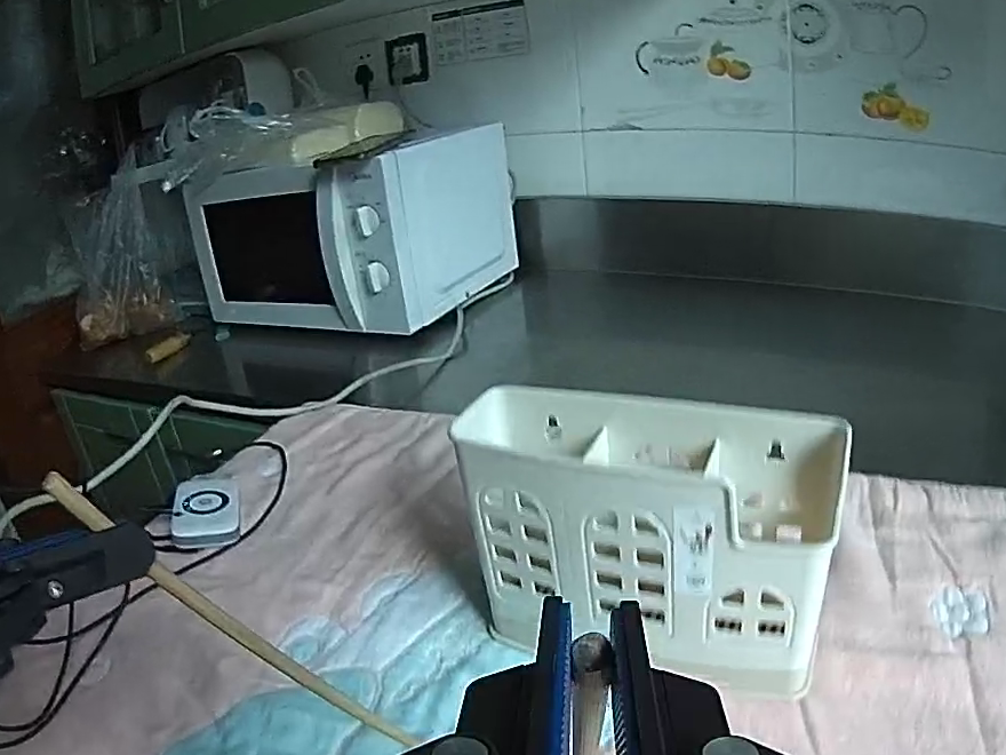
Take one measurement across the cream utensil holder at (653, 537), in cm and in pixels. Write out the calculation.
Physical size ≈ 18.7 cm
Edge pixels: (468, 504), (832, 560)
Size in pixels = √((832 - 468)² + (560 - 504)²) = 368 px
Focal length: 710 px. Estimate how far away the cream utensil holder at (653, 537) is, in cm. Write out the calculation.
Distance = focal length · physical size / size in pixels = 710 · 18.7 / 368 = 36.1 cm
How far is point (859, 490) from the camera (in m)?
0.512
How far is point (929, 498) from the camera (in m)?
0.500
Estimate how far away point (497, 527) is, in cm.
37.2
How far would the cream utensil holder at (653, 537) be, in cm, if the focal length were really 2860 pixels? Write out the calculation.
Distance = focal length · physical size / size in pixels = 2860 · 18.7 / 368 = 145.3 cm
